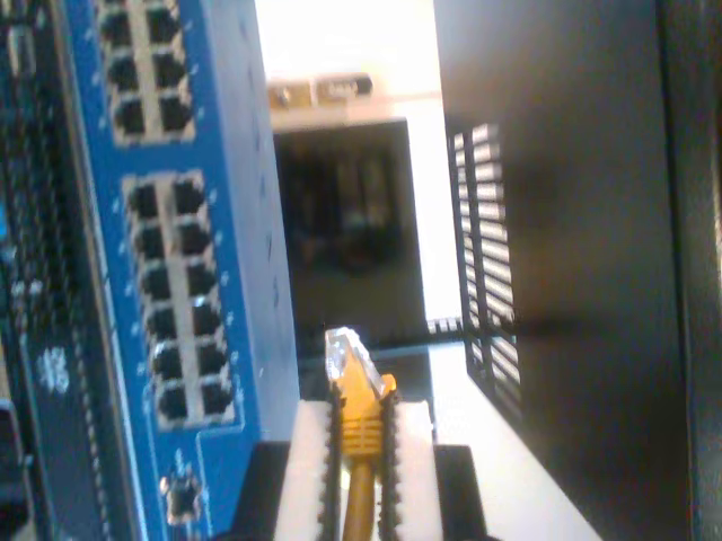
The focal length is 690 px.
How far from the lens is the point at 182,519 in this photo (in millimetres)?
241

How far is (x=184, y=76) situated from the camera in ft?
0.739

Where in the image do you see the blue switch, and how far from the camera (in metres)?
(244, 282), 0.236 metres

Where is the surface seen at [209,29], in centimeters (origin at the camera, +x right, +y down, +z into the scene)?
(-5.2, -7.8, 22.5)

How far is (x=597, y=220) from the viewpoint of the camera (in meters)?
0.309

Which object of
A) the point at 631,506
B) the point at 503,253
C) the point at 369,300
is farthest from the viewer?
the point at 369,300

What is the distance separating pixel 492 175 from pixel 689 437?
0.261m

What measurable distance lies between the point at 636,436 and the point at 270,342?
159 mm

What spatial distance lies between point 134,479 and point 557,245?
0.766 feet

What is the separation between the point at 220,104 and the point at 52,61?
0.051 m

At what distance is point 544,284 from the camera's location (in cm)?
39.1

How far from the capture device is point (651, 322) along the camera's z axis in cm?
26.9

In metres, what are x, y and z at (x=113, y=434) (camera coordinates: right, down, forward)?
(-0.084, 0.055, 0.226)

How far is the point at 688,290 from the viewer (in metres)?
0.244

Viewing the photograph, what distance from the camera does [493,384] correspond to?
532mm

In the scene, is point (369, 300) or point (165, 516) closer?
point (165, 516)

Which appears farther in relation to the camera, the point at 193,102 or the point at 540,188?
the point at 540,188

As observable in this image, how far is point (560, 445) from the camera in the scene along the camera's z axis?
1.285 feet

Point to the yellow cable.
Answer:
[361, 411]
